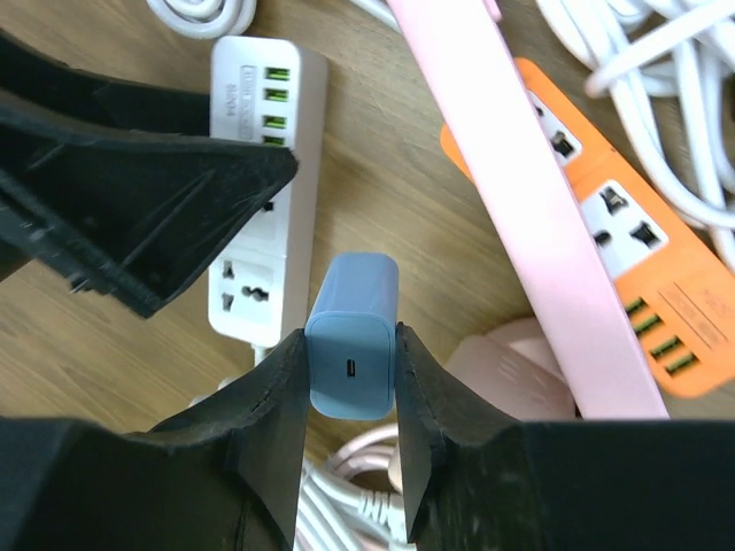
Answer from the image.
Input: Should I advise someone starting from the white power strip at [269, 83] to search to the left in the image for the pink strip at [455, 39]?
Output: No
Input: Which way does the pink strip at [455, 39] slide in the picture if it's pulled toward the white power strip at [269, 83], left or right?
Output: Left
Input: In image coordinates where y increases downward, which object has the bigger y value: the white power strip at [269, 83] or the light blue plug?
Output: The light blue plug
